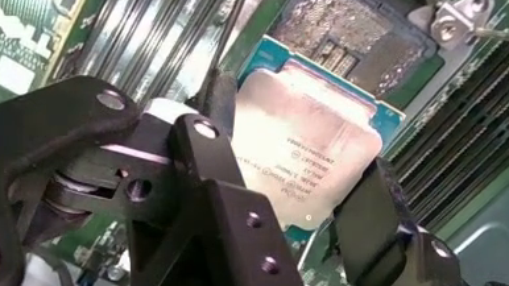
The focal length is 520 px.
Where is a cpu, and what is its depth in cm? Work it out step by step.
Location: (299, 154)
Edge pixels: (236, 93), (355, 181)
Size in the image = √((355 - 236)² + (181 - 93)²) = 148 px
Physical size ≈ 4.4 cm
Distance from the camera = focal length × physical size / size in the image = 520 × 4.4 / 148 = 15.5 cm
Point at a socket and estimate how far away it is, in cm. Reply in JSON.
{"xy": [351, 24], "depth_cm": 18.0}
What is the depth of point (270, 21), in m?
0.181
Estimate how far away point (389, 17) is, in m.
0.177
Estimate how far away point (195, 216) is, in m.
0.092
